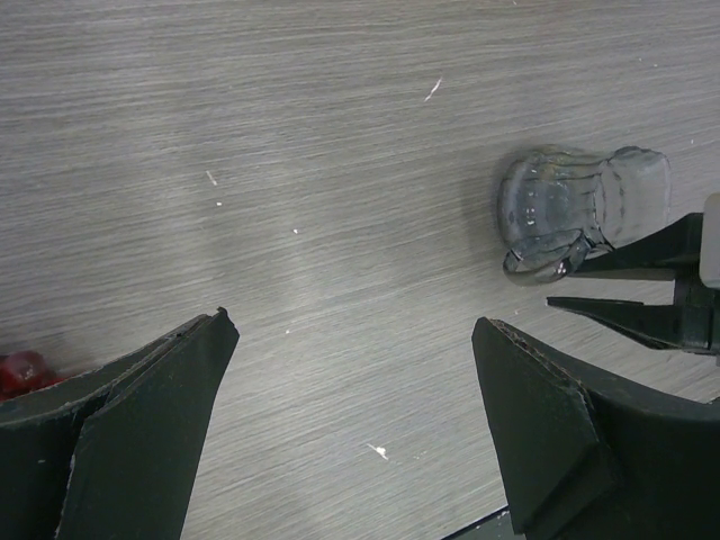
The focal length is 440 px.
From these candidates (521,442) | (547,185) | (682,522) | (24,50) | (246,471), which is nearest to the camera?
(682,522)

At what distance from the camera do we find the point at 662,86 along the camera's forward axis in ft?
1.44

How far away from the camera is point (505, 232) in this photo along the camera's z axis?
14.62 inches

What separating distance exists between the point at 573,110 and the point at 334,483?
0.38 metres

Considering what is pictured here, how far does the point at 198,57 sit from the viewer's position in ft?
0.95

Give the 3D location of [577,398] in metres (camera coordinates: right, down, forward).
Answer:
(0.040, 0.024, 0.082)

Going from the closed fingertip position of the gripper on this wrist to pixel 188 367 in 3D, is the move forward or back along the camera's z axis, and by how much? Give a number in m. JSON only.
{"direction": "back", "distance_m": 0.032}

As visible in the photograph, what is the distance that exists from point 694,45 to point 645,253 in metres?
0.34

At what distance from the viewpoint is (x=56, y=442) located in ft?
0.21

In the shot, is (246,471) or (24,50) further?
(246,471)

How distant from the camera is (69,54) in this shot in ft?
0.87

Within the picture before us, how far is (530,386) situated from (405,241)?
0.25 m

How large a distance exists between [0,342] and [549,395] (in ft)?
1.01

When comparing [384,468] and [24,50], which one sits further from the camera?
[384,468]

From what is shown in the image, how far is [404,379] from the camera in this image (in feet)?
1.17

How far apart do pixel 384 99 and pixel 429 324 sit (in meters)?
0.18

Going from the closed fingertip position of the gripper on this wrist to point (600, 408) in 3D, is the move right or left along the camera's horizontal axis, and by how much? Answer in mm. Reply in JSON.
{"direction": "right", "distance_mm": 44}

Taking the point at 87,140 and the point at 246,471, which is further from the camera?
the point at 246,471

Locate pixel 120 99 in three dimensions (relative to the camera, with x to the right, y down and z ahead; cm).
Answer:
(-15.2, -10.9, 27.6)

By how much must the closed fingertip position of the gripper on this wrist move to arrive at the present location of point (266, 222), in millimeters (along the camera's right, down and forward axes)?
(-64, -54, 163)

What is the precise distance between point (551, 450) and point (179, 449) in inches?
3.48

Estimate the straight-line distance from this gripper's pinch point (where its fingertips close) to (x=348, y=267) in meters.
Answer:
0.19

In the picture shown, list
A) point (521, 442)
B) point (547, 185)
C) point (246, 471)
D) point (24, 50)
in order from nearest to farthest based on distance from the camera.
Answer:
point (521, 442), point (24, 50), point (246, 471), point (547, 185)

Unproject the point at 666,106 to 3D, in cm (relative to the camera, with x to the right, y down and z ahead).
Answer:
(31.0, -16.9, 44.4)

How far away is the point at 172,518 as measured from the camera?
0.350 feet

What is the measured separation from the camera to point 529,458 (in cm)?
10.4

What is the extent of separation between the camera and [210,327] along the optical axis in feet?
0.45
